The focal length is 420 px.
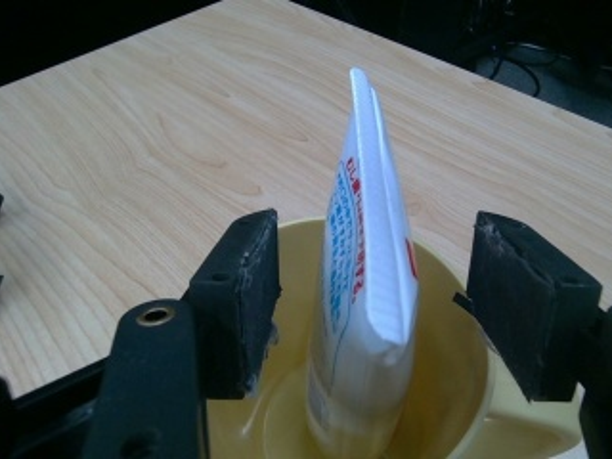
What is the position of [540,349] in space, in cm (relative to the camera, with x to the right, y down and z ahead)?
(4.2, 2.1, 7.1)

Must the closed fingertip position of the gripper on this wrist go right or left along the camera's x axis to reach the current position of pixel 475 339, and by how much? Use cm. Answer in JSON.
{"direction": "right", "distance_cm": 2.1}

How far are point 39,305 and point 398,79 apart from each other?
325 mm

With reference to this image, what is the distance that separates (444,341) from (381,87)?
0.952ft

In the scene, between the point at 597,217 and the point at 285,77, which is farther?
the point at 285,77

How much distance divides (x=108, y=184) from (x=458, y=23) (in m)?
1.358

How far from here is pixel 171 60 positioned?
1.398ft

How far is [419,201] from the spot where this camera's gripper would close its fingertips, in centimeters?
17.8

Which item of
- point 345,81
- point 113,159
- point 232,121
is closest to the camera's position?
point 113,159

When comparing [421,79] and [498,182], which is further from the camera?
[421,79]

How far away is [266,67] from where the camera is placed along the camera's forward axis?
0.405 metres

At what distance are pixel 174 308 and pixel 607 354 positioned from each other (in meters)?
0.070

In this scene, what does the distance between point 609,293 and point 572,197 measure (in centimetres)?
7.6

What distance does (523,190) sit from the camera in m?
0.276

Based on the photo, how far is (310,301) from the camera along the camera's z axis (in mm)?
167

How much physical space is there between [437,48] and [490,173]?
1288mm

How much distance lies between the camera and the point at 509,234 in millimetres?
86

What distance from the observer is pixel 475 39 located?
4.769 feet

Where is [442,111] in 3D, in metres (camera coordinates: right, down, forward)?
(0.115, -0.099, 0.340)

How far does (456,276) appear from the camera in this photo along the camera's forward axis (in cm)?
10.9

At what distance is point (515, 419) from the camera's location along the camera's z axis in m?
0.105

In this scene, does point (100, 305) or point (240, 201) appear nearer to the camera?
point (100, 305)

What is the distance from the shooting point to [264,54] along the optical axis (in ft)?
1.385

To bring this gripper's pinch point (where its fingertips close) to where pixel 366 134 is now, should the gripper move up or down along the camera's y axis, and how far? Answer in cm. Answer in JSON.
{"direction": "up", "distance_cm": 2.3}

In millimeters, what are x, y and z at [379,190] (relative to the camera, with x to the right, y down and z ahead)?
(12, -6, 66)

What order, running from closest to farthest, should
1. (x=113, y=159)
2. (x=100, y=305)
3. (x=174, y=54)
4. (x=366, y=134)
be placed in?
(x=366, y=134)
(x=100, y=305)
(x=113, y=159)
(x=174, y=54)

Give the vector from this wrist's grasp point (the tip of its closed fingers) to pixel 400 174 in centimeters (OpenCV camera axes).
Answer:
(5.0, -4.6, 18.4)
